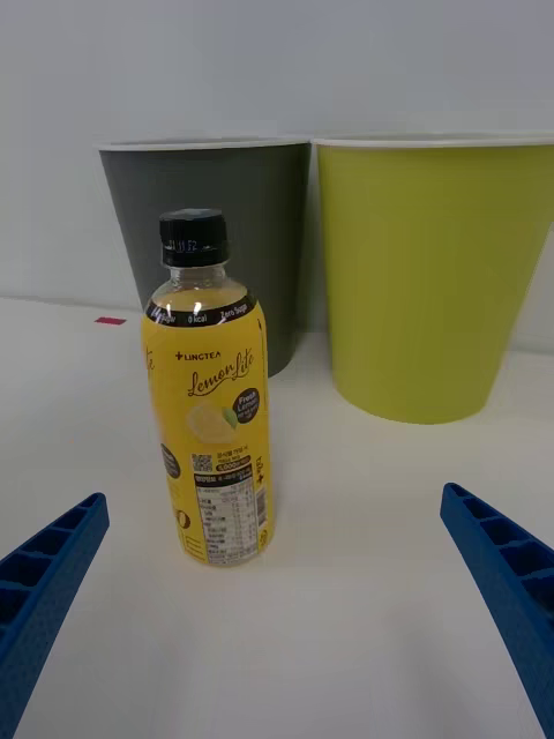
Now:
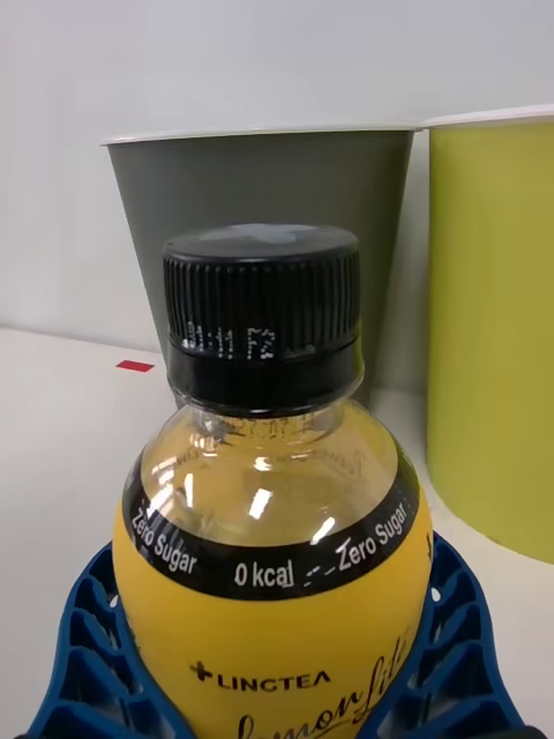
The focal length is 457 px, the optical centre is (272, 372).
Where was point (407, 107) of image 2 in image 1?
[314, 117]
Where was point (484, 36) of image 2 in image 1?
[363, 69]
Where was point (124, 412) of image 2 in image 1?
[107, 353]
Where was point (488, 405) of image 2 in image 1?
[358, 322]
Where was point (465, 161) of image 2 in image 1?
[331, 167]
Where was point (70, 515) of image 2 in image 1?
[79, 417]
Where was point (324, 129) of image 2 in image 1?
[246, 146]
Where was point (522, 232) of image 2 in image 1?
[361, 211]
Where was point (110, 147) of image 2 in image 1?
[101, 152]
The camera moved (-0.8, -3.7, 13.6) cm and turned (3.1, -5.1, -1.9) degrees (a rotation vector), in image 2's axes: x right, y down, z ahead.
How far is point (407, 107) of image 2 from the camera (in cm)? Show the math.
In image 1: (314, 117)
Lens distortion: small
With the camera's turn undone = (314, 117) rotated by (-3.1, 5.1, 1.9) degrees = (362, 148)
Parallax in x = 362 − 407 = -45 px
Pixels from centre = 362 − 272 = 90 px
Depth = (focal length × move right − pixels from centre × move ahead) / parallax = (457 × (-0.8) − 90 × 13.6) / (-45) = (-365.6 − 1224) / (-45) = -1589.6 / (-45) = 35.3 cm
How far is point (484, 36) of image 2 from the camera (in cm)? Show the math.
In image 1: (363, 69)
Lens distortion: too large to triangulate
Estimated depth ≈ 31.5 cm
